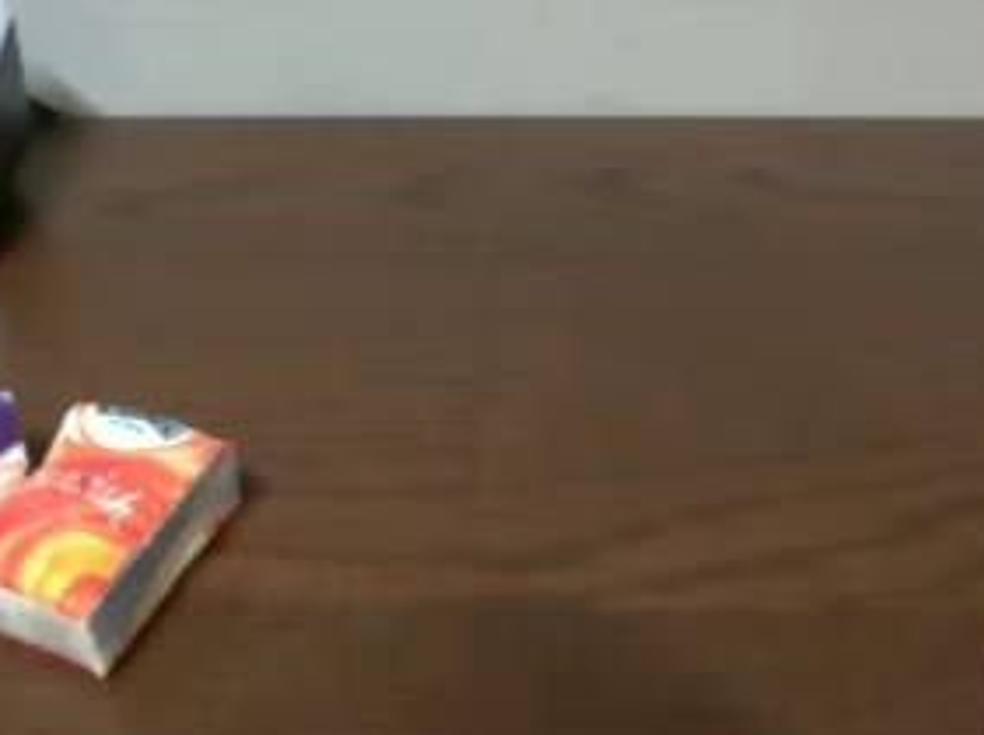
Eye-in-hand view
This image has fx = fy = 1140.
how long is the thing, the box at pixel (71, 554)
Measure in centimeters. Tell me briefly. The longest side of the box at pixel (71, 554) is approximately 7.0 centimeters.
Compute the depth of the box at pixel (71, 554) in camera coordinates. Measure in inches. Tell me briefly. In camera coordinates, the box at pixel (71, 554) has a depth of 11.6 inches.
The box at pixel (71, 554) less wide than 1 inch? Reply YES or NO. NO
